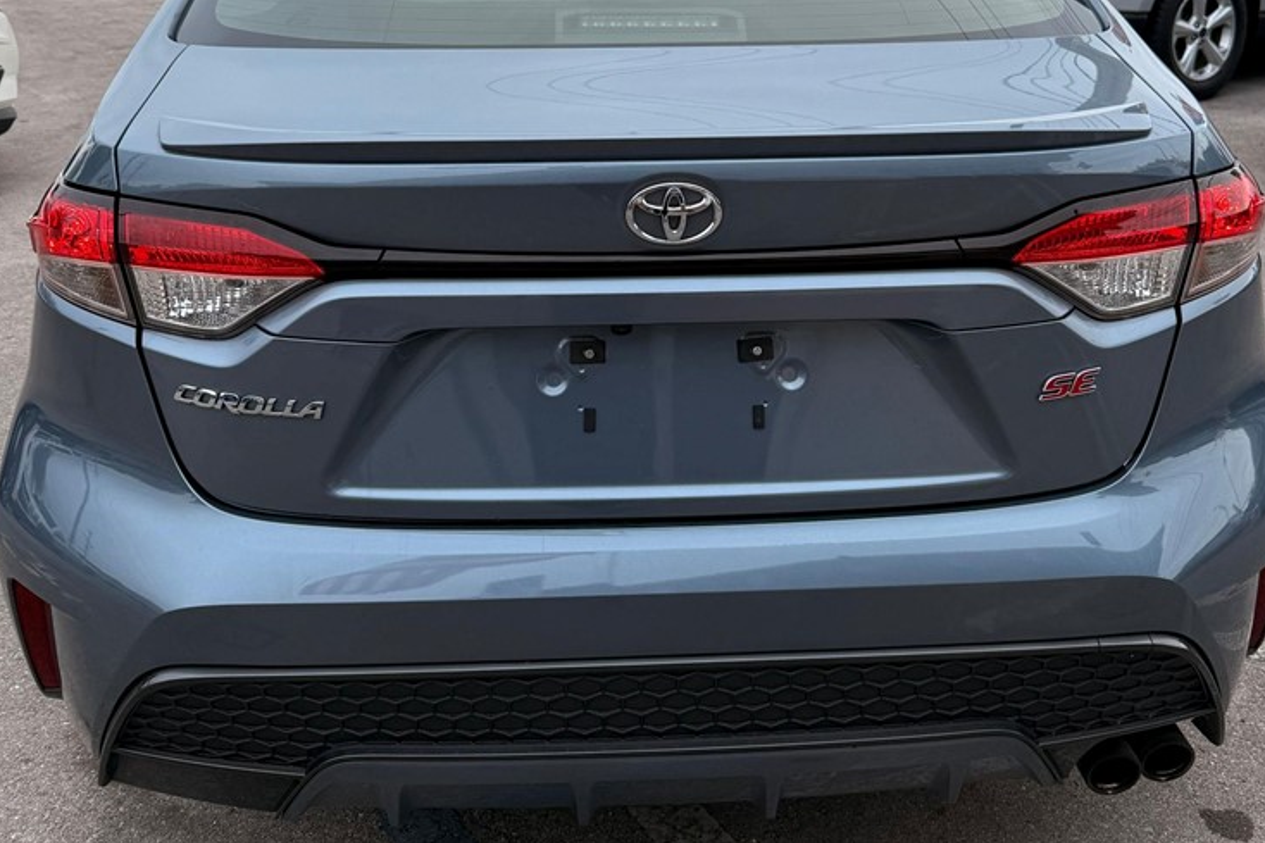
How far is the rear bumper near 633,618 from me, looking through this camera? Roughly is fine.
2.3 m.
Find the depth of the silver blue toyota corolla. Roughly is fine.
2.4 m.
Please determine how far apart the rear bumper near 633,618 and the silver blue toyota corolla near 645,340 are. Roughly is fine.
0.4 m.
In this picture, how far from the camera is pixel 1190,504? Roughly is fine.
2.5 m.
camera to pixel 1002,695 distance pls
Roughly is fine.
2.4 m.
